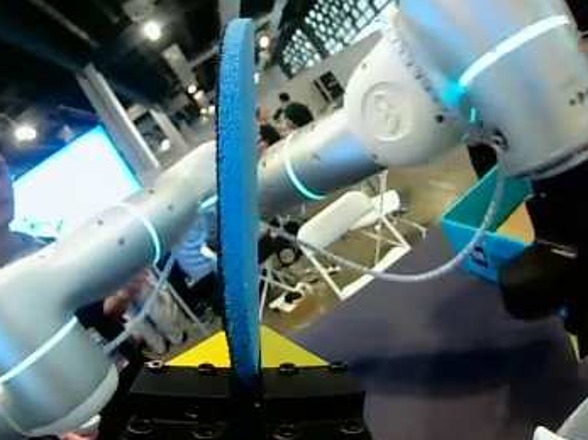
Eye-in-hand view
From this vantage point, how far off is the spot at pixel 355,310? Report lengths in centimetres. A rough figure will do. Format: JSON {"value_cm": 92}
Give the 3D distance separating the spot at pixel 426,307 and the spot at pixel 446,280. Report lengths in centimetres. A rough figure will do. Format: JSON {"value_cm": 9}
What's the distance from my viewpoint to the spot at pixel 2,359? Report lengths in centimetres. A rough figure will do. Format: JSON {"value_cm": 25}
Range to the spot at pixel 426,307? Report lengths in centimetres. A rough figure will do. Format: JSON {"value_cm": 76}
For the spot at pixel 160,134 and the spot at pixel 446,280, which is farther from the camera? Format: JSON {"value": "spot at pixel 160,134"}
